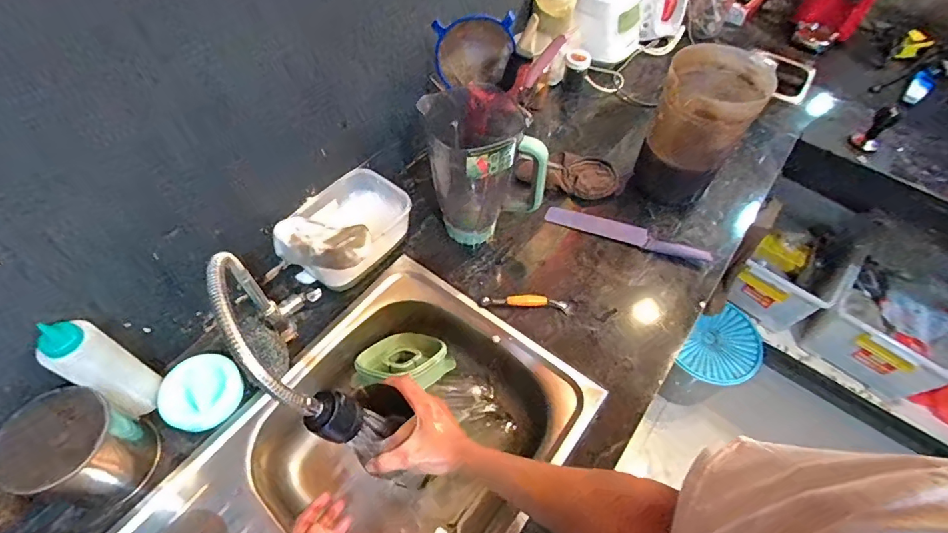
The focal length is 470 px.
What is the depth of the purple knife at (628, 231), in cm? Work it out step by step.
Edge pixels: (546, 210), (712, 258)
Real span across the line of sight ≈ 31.2 cm
Span in pixels = √((712 - 546)² + (258 - 210)²) = 173 px
Depth = focal length × real span / span in pixels = 470 × 31.2 / 173 = 84.8 cm
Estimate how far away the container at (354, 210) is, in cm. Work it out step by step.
Edge pixels: (303, 268), (395, 184)
Real span across the line of sight ≈ 21.0 cm
Span in pixels = √((395 - 303)² + (268 - 184)²) = 125 px
Depth = focal length × real span / span in pixels = 470 × 21.0 / 125 = 79.0 cm
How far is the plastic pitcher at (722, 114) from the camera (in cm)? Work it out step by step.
Edge pixels: (733, 45), (677, 205)
Real span across the line of sight ≈ 29.9 cm
Span in pixels = √((733 - 677)² + (205 - 45)²) = 170 px
Depth = focal length × real span / span in pixels = 470 × 29.9 / 170 = 82.7 cm
